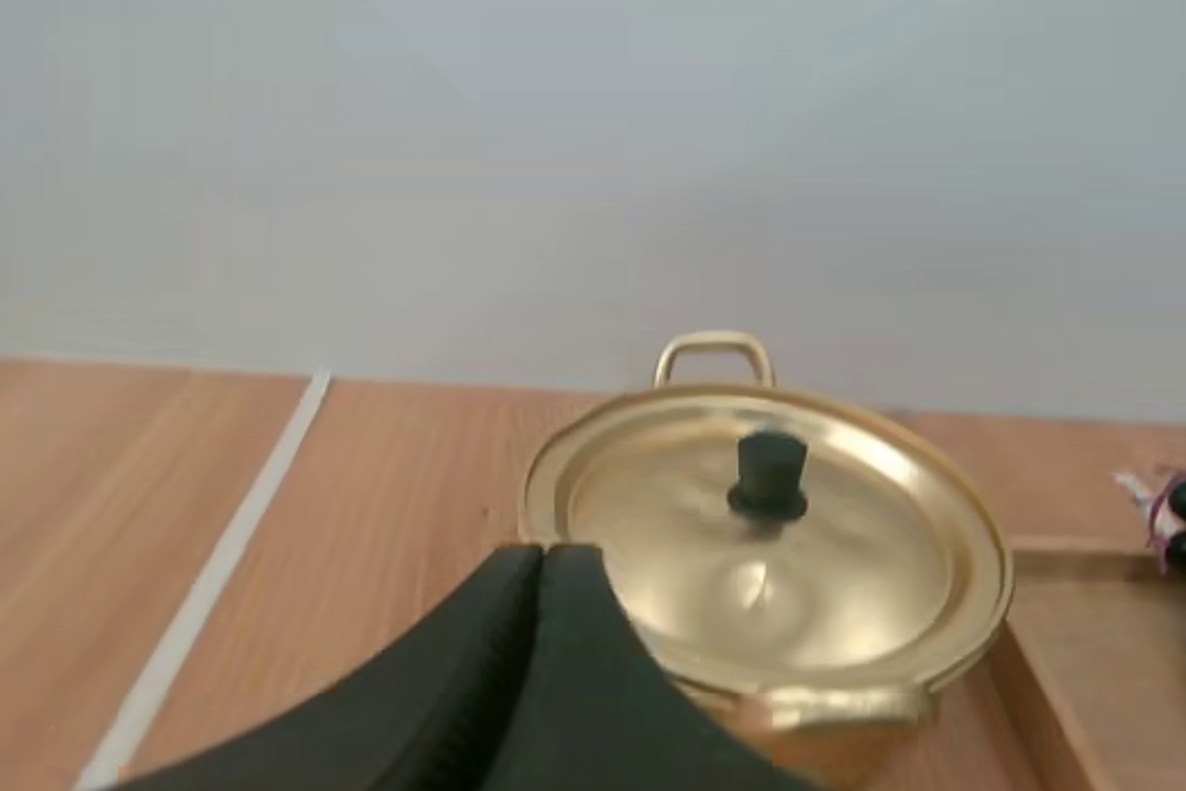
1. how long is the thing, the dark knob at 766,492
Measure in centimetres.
Approx. 3.0 cm.
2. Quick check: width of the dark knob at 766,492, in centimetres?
Approx. 2.0 cm.
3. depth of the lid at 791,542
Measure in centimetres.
Approx. 29.1 cm.
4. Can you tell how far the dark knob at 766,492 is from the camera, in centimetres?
Approx. 29.6 cm.
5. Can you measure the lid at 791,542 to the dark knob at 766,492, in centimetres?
Approx. 1.8 cm.
